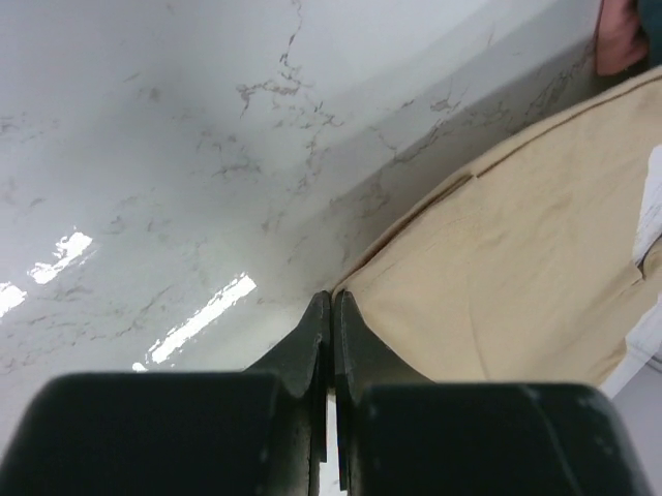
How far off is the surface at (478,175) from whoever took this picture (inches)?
around 8.7 inches
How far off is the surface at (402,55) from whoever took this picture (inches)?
around 6.7 inches
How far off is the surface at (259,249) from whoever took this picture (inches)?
around 7.0 inches
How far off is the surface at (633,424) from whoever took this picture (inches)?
around 33.8 inches
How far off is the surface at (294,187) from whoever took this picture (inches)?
around 6.8 inches
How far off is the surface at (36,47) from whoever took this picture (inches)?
around 4.2 inches
